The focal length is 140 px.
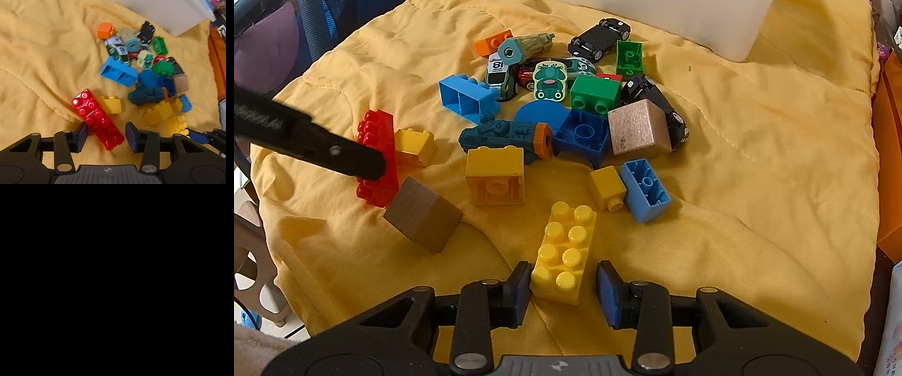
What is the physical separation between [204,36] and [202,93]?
0.905 feet

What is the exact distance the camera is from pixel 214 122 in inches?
11.80

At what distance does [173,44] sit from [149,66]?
0.125 metres

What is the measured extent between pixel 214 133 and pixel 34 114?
0.909ft

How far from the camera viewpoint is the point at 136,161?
174 millimetres

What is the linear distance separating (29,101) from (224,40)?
0.602 metres

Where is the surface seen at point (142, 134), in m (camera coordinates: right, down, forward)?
(0.022, 0.032, 0.105)

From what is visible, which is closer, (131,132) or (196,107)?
(131,132)

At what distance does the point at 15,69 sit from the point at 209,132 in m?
0.305

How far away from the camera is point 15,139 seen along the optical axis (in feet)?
0.395

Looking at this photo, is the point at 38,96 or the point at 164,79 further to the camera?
the point at 164,79

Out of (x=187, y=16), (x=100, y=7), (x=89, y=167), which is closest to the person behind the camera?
(x=89, y=167)

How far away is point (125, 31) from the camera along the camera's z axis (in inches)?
9.10

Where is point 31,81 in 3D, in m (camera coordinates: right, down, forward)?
(-0.094, -0.013, 0.147)

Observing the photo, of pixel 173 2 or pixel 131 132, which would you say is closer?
pixel 131 132

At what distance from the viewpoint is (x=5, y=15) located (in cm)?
14.9

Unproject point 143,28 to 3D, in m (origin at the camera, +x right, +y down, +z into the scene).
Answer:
(0.063, -0.127, 0.264)

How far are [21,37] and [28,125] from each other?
0.383 feet

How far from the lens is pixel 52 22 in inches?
7.38

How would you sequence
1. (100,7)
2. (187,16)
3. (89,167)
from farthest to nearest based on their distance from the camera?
1. (187,16)
2. (100,7)
3. (89,167)

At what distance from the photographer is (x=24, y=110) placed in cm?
13.5

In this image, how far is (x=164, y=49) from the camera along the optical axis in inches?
10.81

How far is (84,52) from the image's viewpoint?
0.647 feet
